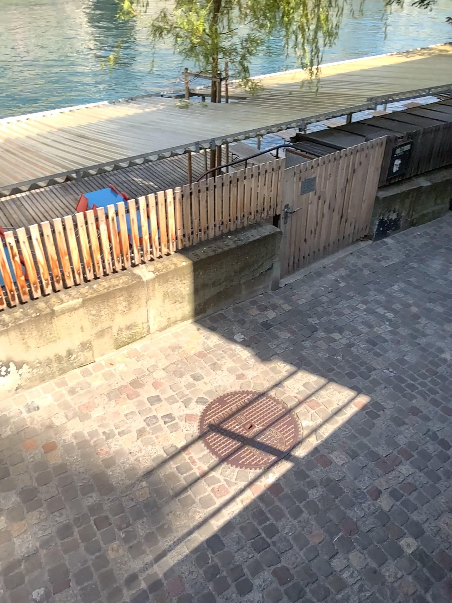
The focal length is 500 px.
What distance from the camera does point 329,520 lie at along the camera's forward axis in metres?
2.97

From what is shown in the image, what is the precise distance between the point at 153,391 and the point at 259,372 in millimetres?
871

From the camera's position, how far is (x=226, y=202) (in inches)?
170

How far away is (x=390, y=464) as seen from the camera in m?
3.34

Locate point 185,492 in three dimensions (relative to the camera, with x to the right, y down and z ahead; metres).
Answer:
(-0.25, 1.20, 3.11)

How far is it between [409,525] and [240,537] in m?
1.01

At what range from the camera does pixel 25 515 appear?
294 centimetres

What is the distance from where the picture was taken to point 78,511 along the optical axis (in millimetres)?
2982

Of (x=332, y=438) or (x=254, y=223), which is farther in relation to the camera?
(x=254, y=223)

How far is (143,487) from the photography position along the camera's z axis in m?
3.13

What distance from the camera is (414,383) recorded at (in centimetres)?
402

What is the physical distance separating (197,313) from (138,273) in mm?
876

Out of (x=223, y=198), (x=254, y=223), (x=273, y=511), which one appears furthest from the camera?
(x=254, y=223)

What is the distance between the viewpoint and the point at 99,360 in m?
4.06

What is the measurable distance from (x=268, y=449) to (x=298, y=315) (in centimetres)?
167

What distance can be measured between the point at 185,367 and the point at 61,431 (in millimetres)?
1081

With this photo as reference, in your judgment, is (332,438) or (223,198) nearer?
(332,438)

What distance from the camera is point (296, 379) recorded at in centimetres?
403

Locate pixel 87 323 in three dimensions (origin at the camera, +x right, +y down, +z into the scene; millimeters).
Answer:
(-1064, 174, 3812)

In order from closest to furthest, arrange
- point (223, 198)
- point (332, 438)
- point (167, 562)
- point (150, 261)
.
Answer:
point (167, 562), point (332, 438), point (150, 261), point (223, 198)

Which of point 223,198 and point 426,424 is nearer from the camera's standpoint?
point 426,424

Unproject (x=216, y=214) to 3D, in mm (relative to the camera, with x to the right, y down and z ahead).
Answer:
(-89, -731, 4289)

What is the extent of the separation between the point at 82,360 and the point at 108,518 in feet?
4.57
